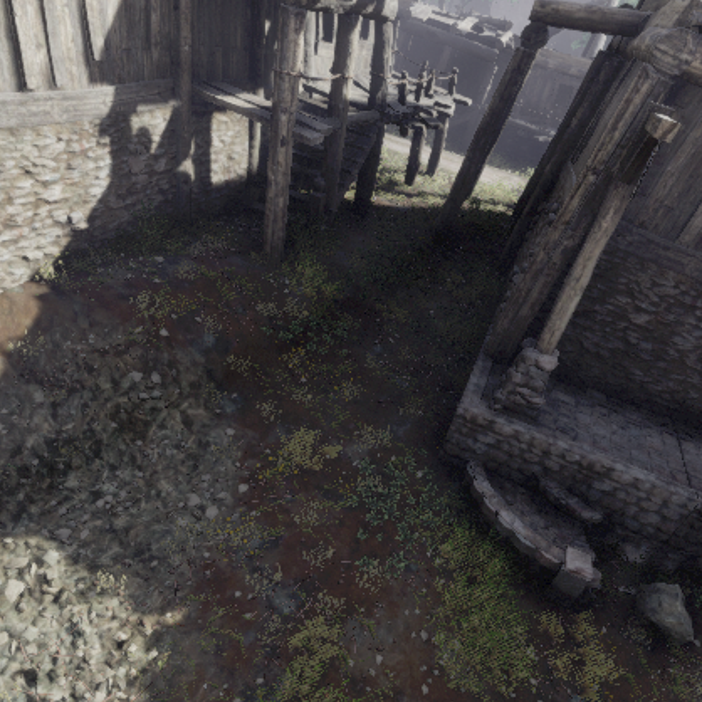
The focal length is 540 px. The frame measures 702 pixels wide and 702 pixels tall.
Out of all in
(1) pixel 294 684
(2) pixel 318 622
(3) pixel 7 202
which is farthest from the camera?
(3) pixel 7 202

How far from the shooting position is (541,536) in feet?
26.4

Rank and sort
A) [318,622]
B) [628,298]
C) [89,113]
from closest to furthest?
[318,622] < [89,113] < [628,298]

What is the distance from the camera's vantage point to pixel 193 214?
475 inches

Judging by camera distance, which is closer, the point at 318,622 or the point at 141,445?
the point at 318,622

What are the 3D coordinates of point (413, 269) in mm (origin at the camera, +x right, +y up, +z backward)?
(1611, 1984, -13743)

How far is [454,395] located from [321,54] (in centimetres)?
996

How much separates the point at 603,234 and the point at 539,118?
929 inches

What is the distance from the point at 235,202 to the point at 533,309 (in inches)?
295

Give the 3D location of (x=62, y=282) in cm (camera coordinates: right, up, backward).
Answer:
(-457, 103, -891)

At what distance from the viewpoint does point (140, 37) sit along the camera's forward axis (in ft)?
31.0

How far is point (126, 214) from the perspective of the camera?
10.3 m

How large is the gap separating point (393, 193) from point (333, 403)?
10.3 metres

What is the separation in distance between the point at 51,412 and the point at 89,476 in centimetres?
111

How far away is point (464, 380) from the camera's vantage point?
1092 centimetres

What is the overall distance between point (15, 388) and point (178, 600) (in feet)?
12.9

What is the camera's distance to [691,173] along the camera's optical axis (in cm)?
857

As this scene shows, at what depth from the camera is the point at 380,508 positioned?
8463mm

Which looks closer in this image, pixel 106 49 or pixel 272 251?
pixel 106 49

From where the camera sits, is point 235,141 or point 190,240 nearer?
point 190,240

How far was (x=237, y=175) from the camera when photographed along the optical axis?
1311 cm

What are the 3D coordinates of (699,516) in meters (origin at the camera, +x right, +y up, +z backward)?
(5.51, -2.62, -8.05)

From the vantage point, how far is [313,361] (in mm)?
10566
